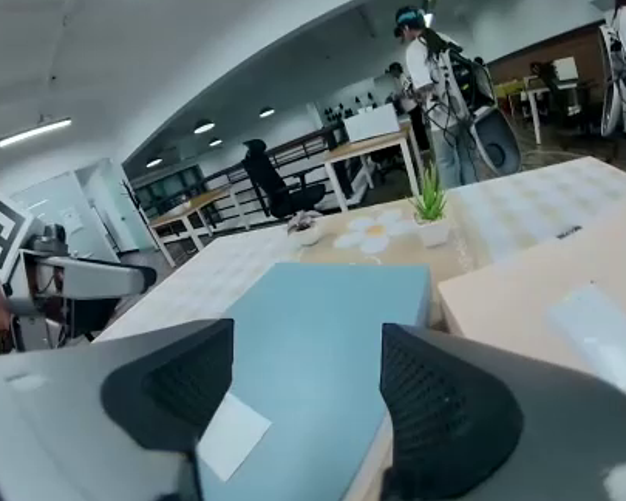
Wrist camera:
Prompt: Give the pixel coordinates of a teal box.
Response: column 323, row 314

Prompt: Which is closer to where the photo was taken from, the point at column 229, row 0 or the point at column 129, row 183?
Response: The nearer one is the point at column 229, row 0.

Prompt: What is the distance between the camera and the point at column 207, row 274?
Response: 61.6 centimetres.

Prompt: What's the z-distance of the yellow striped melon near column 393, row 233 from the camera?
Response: The camera can't see the yellow striped melon from here.

